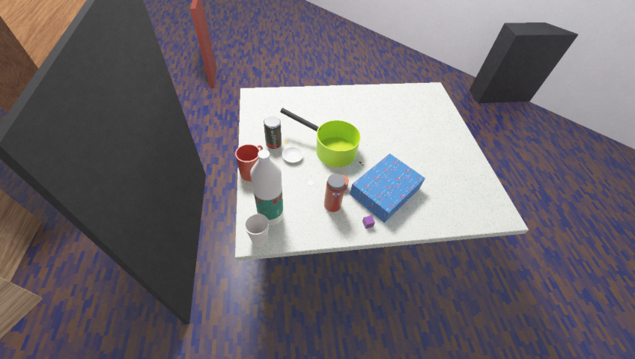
please estimate depth for the jar @ column 334, row 192
[1] 1.0 metres [2] 0.7 metres

[1] 1.0 metres

What's the spatial distance between pixel column 31, row 262 and the jar @ column 334, row 192?
[1] 2.7 metres [2] 4.3 metres [3] 1.6 metres [4] 7.0 metres

[3] 1.6 metres

Which is the closer of the two, the bottle @ column 267, row 188 or the mug @ column 246, row 155?
[1] the mug [2] the bottle

[2] the bottle

